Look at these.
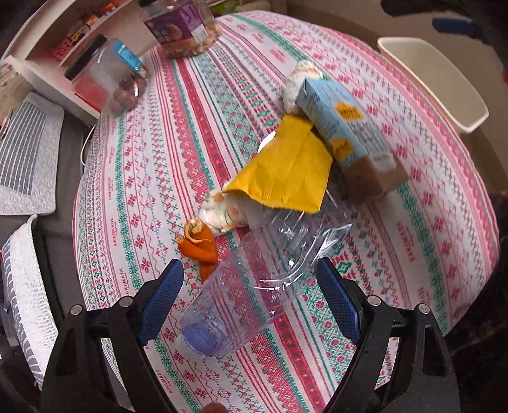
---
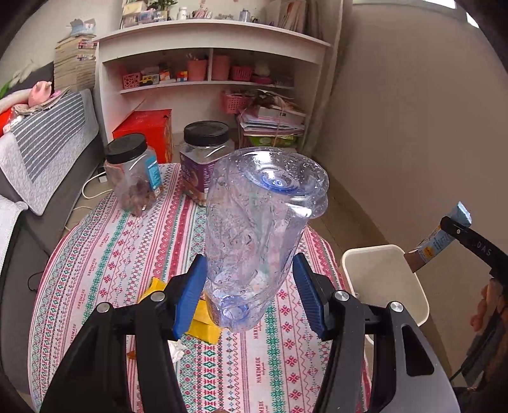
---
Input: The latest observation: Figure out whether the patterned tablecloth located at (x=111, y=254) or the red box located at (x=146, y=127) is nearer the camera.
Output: Looking at the red box located at (x=146, y=127) and the patterned tablecloth located at (x=111, y=254), the camera sits closer to the patterned tablecloth.
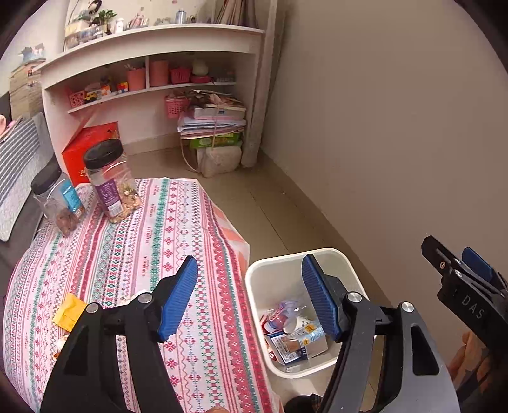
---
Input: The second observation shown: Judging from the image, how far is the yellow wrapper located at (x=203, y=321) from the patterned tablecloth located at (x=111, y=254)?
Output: Straight-line distance, the yellow wrapper located at (x=203, y=321) to the patterned tablecloth located at (x=111, y=254): 22.6 cm.
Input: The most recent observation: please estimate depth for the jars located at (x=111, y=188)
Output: Relative to the camera, the jars located at (x=111, y=188) sits at a depth of 32.3 cm.
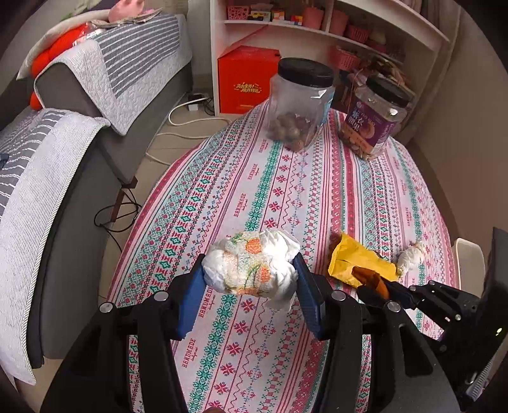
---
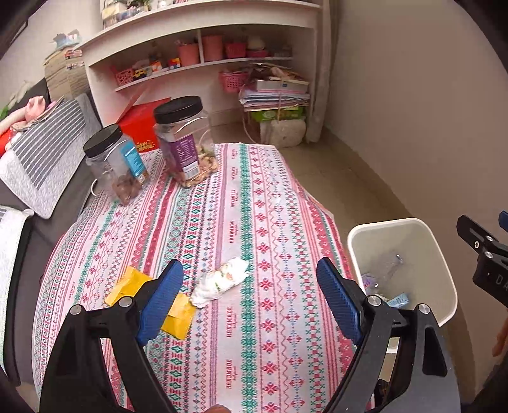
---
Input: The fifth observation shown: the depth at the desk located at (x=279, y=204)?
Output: From the lens, the desk located at (x=279, y=204) is about 34.1 cm away.
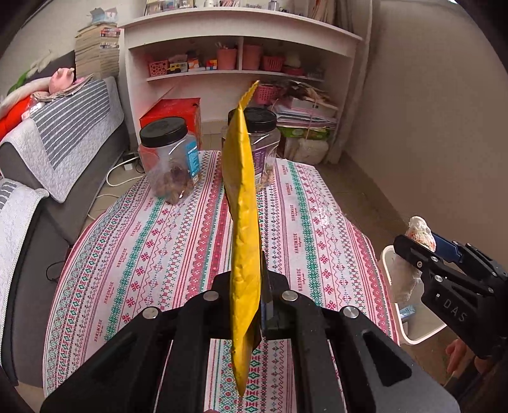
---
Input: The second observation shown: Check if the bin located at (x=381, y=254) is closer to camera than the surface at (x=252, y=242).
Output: no
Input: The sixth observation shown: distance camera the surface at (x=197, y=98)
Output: Seen from the camera, the surface at (x=197, y=98) lies at a depth of 94.4 cm.
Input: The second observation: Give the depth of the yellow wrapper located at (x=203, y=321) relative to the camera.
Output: Along the camera's viewing axis, the yellow wrapper located at (x=203, y=321) is 24.0 cm out.
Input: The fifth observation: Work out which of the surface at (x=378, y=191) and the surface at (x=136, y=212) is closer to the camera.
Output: Looking at the surface at (x=378, y=191) and the surface at (x=136, y=212), the camera sits closer to the surface at (x=136, y=212).
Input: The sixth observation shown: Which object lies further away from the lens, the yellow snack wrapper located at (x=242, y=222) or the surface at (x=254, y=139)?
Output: Comparing the yellow snack wrapper located at (x=242, y=222) with the surface at (x=254, y=139), the object at greater depth is the surface at (x=254, y=139).
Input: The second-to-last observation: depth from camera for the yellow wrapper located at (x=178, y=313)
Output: In camera coordinates, the yellow wrapper located at (x=178, y=313) has a depth of 21.5 cm.
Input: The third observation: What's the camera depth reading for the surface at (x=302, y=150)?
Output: In camera coordinates, the surface at (x=302, y=150) has a depth of 77.7 cm.
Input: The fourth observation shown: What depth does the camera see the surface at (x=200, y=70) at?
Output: The surface at (x=200, y=70) appears at a camera distance of 88.4 cm.
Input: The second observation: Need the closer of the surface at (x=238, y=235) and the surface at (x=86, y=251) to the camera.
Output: From the camera's viewpoint, the closer of the surface at (x=238, y=235) and the surface at (x=86, y=251) is the surface at (x=238, y=235).
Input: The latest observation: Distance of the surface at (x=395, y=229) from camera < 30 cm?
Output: no
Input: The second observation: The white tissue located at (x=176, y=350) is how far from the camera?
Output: The range from the camera to the white tissue located at (x=176, y=350) is 19.6 cm.
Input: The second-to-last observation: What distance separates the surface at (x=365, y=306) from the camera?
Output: From where the picture was taken, the surface at (x=365, y=306) is about 6.5 cm away.
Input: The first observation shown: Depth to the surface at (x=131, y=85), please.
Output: The surface at (x=131, y=85) has a depth from the camera of 24.7 cm.
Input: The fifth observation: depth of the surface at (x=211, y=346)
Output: The distance between the lens and the surface at (x=211, y=346) is 19.8 cm.
